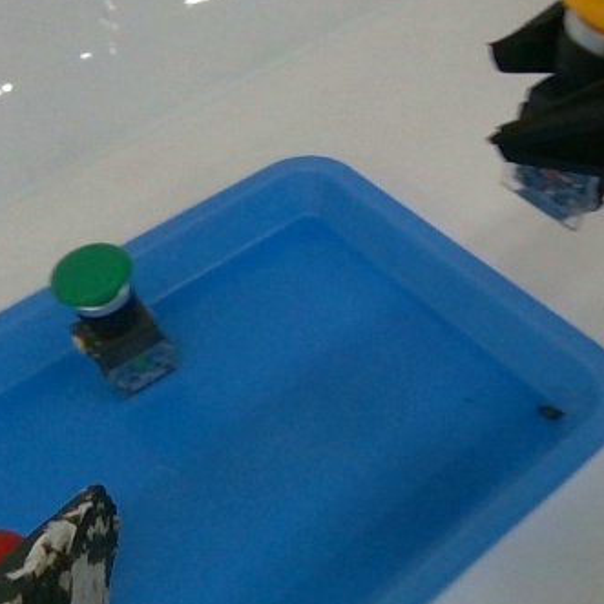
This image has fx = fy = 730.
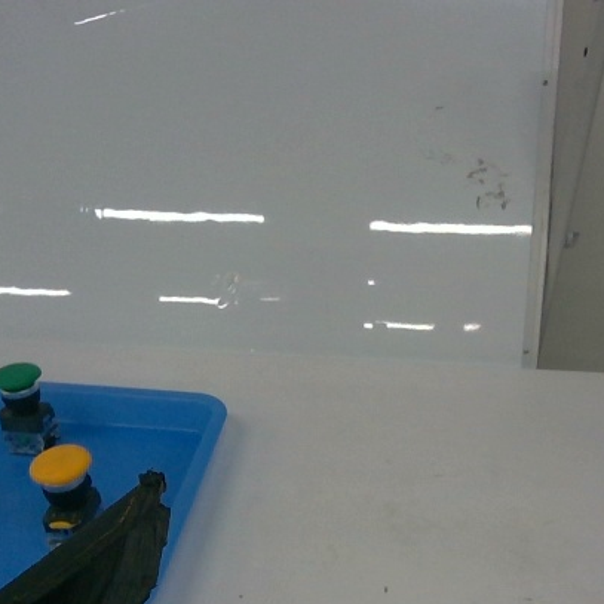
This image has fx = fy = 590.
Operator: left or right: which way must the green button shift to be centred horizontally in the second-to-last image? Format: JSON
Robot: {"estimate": "right"}
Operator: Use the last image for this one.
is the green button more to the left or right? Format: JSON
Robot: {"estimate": "left"}
